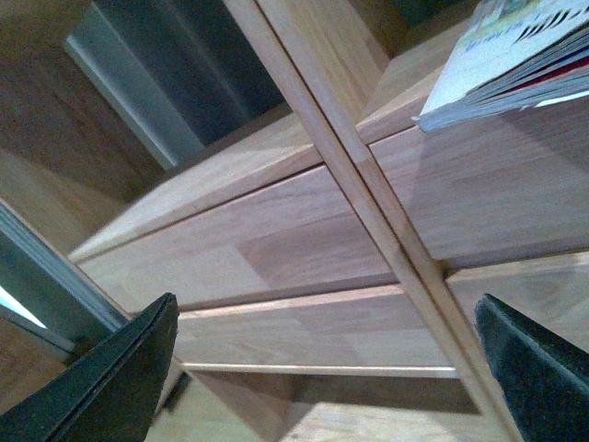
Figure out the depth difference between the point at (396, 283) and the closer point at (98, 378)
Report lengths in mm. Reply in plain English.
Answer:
314 millimetres behind.
